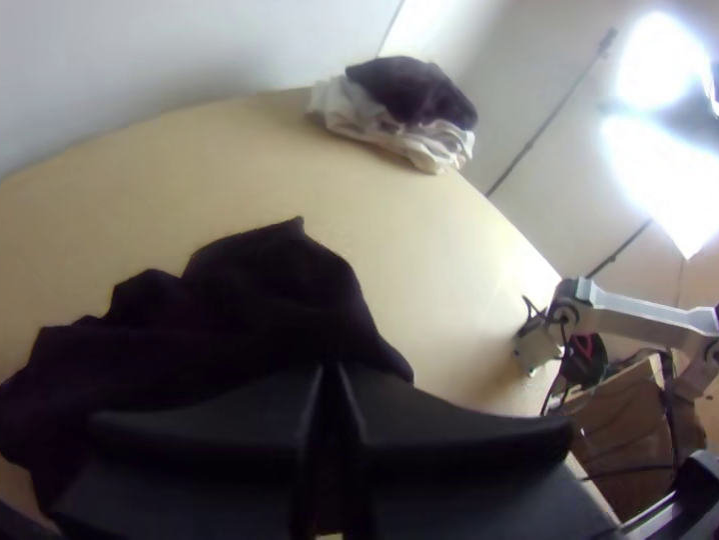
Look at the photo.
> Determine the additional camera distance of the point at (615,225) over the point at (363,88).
Approx. 60.1 cm.
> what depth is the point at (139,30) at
Approx. 38.5 cm.
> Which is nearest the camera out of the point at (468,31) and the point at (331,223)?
The point at (331,223).
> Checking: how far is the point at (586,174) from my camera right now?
Approx. 110.5 cm.
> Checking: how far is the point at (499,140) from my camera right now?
Approx. 122.3 cm.
